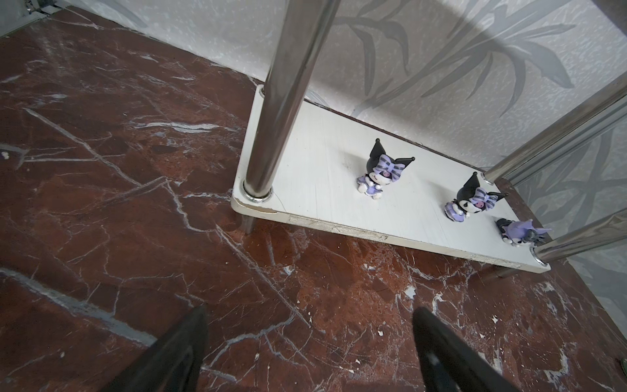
The 3D distance between the spot at <217, 29> and the spot at <498, 333> comes to 26.2 inches.
Of the pair the spot at <445, 110> and the spot at <120, 119>, the one farther out is the spot at <445, 110>.
The distance between the lens and the spot at <217, 29> is 16.3 inches.
As for the spot at <72, 94> and the spot at <544, 153>, the farther away is the spot at <544, 153>.
From the viewpoint of this photo, the spot at <498, 333> is 12.6 inches away.
The spot at <418, 276> is at a depth of 12.6 inches.
The real-world distance between the spot at <418, 276> and the spot at <120, 119> is approximately 17.3 inches.
